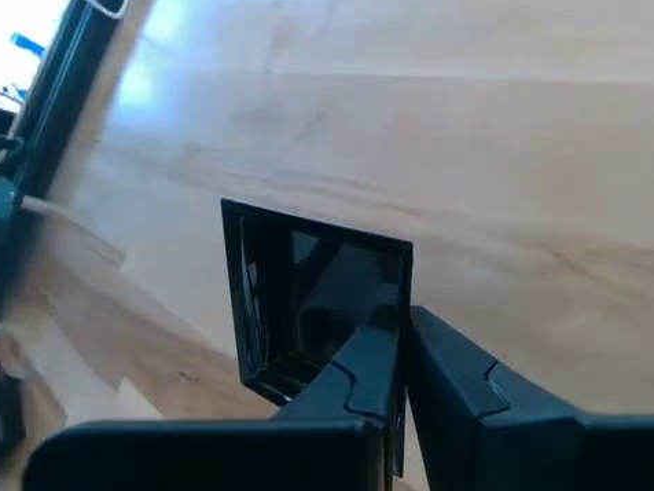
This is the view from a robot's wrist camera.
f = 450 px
Find the distance between pixel (x=511, y=18) and the camera. Report lengths in centimetres. Around 15.1 cm.
Find the distance between pixel (x=296, y=351) and the camera. Report lengths in centimetres. Around 14.2 cm.
Find the distance between the square black plate seen at (x=313, y=295) and the camera. Report lengths in centimetres. Around 13.2 cm.
Find the distance between pixel (x=136, y=348) and the camera. Report lengths in centimetres. Around 24.8 cm.
Find the distance between pixel (x=68, y=95) and the camera. Report lengths in centimetres. Around 39.5 cm.
